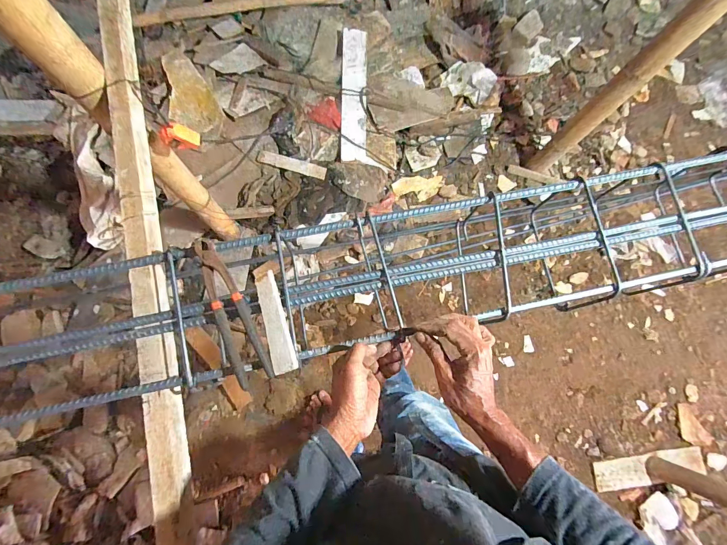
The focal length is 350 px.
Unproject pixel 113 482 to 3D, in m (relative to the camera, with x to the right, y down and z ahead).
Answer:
(-0.872, 0.734, 1.214)

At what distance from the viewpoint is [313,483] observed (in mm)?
390

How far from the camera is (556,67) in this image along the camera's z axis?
1.588m

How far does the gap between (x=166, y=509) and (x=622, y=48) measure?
225.0cm

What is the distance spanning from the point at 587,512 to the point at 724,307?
1.464m

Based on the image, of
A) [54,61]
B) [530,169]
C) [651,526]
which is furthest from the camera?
[530,169]

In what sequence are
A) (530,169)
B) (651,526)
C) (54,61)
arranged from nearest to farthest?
1. (54,61)
2. (651,526)
3. (530,169)

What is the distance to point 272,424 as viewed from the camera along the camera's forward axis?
1240 millimetres

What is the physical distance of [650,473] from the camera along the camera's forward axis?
46.65 inches

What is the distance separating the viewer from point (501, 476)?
455 mm

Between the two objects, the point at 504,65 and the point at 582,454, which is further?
the point at 504,65

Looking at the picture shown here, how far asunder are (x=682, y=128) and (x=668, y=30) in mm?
896

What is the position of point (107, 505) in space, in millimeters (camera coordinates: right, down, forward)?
(-873, 796, 1186)

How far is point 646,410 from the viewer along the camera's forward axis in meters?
1.225

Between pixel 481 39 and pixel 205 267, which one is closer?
pixel 205 267

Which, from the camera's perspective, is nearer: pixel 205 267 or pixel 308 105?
pixel 205 267

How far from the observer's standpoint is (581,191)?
55.18 inches

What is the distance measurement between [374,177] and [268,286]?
0.978 meters

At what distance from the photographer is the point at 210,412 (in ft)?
4.144

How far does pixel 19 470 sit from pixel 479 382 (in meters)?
1.625

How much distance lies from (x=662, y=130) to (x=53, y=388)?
8.692ft

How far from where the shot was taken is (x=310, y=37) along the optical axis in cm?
145.1

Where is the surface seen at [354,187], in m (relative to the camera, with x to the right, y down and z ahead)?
(-0.035, -0.330, 1.343)
